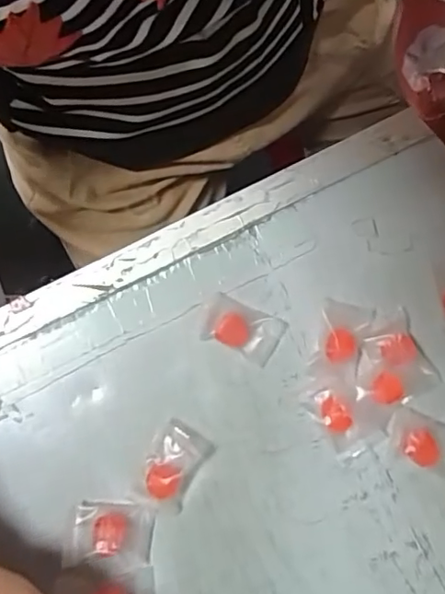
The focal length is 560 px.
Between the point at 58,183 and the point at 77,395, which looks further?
the point at 58,183

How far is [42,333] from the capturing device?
37.7 centimetres

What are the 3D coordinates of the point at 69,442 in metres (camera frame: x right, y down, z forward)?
(-0.097, 0.090, 0.372)

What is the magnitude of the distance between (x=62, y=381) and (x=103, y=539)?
0.317 feet

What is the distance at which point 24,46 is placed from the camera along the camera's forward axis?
0.856ft

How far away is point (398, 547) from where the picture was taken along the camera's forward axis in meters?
0.372

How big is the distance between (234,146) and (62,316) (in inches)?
8.39

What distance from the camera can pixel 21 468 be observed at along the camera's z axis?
372 millimetres

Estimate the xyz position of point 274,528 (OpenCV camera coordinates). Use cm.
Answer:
(3.3, 14.2, 37.4)

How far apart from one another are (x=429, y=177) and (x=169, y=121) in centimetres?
19.9

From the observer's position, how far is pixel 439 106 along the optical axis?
0.314m

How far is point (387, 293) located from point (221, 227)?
0.398 feet

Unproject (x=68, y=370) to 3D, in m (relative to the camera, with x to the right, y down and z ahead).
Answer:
(-0.101, 0.046, 0.376)

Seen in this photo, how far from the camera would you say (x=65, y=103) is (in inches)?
15.52

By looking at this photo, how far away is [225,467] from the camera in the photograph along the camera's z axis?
37.4 cm

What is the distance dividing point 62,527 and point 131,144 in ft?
0.944

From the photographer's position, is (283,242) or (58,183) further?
(58,183)

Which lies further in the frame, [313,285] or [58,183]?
[58,183]

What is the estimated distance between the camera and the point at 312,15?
0.423m

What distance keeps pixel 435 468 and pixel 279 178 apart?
213 mm

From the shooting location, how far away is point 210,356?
37.8cm
